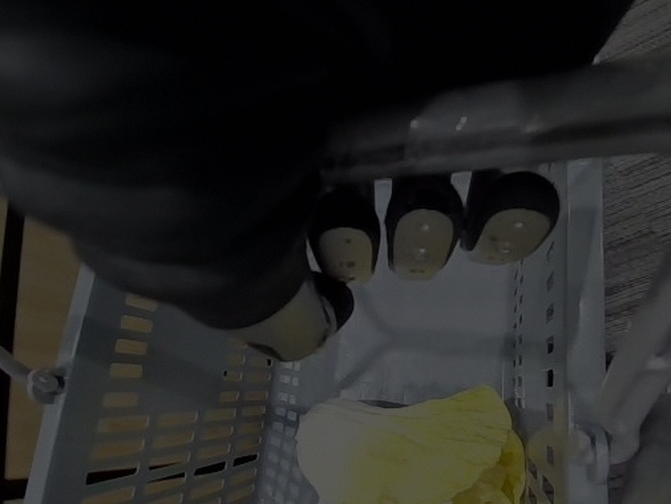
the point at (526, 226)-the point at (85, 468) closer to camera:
the point at (526, 226)
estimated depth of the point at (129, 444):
23.6 cm
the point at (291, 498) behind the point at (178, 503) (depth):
5.7 cm
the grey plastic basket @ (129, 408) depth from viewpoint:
23.8 cm
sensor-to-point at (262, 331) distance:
8.4 cm
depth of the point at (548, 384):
17.9 cm
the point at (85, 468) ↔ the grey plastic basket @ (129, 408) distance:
3.8 cm
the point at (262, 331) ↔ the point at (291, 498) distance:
30.0 cm
